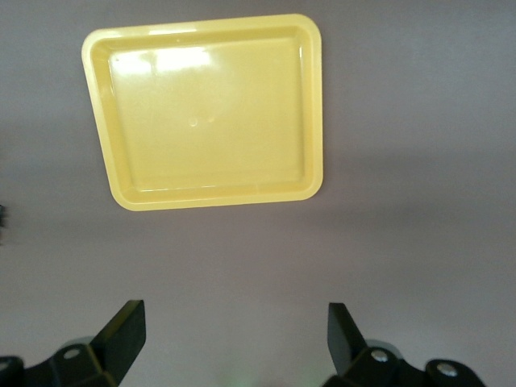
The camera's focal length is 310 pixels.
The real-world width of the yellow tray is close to 33.8 cm.
